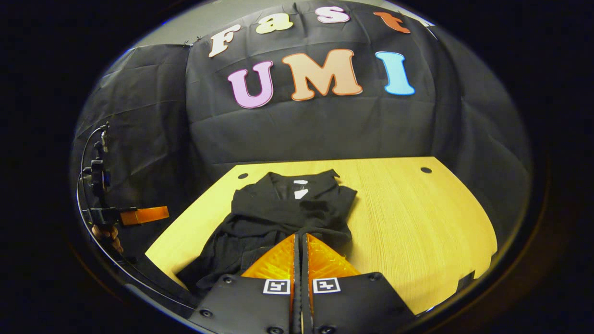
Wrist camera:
Q1. Quick one: point x=393, y=281 nearer the lens than point x=299, y=205?
A1. yes

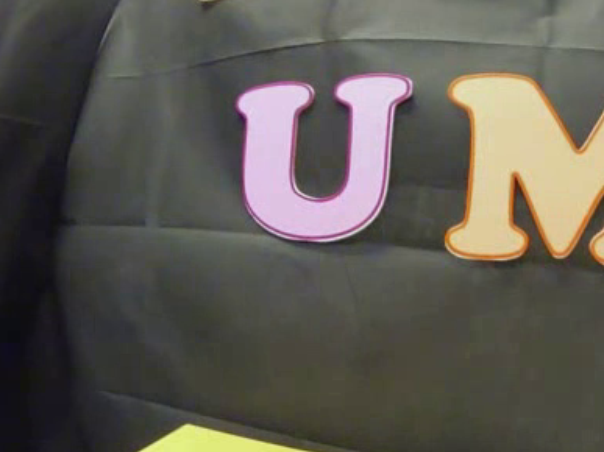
Q2. Quick one: point x=473, y=69 nearer the lens than point x=241, y=16?
A2. yes

